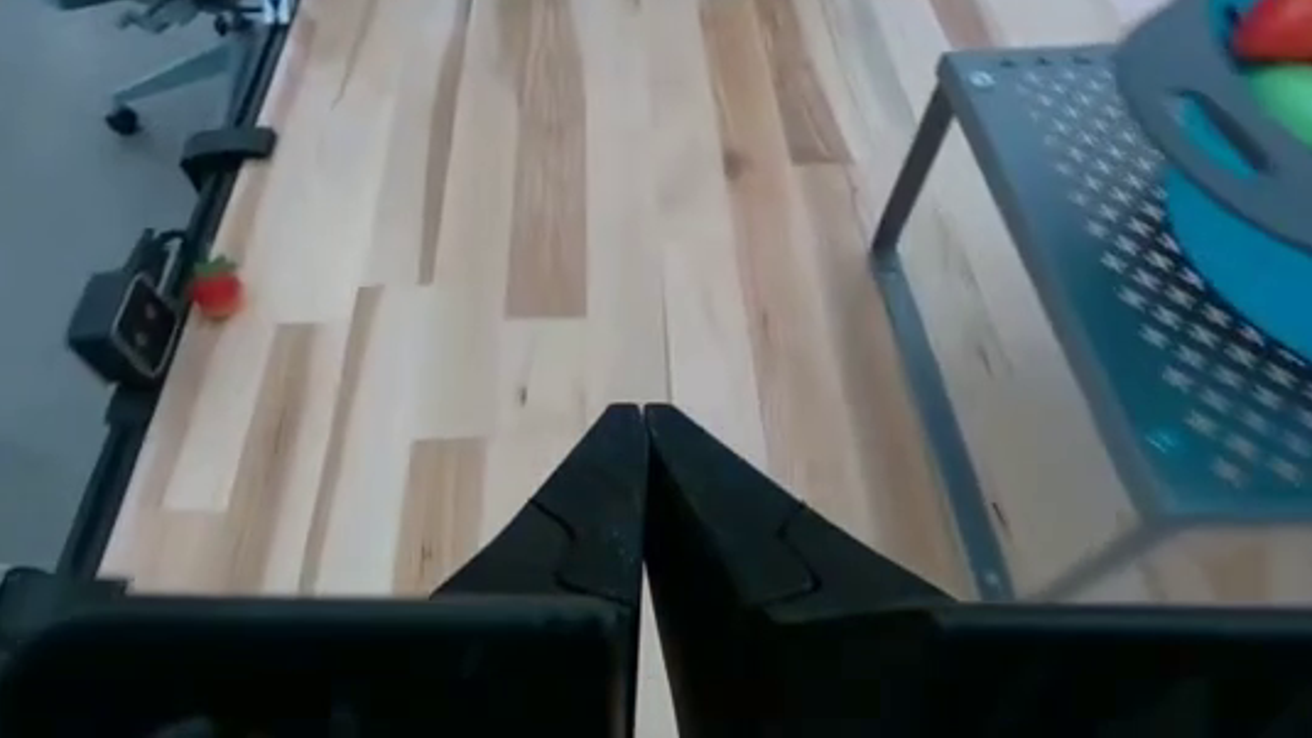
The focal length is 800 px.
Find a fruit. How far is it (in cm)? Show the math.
Position in the image: (214, 292)
Edge pixels: (217, 256), (217, 317)
Size in the image = 317 − 256 = 61 px
Real size ≈ 3.5 cm
Distance from the camera = focal length × real size / size in the image = 800 × 3.5 / 61 = 45.9 cm
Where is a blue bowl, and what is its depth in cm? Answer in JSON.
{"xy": [1283, 283], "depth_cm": 23.0}
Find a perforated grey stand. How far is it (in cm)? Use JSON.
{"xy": [1222, 420], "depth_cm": 24.3}
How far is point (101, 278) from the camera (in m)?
0.41
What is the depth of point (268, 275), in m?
0.48
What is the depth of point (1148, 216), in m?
0.29
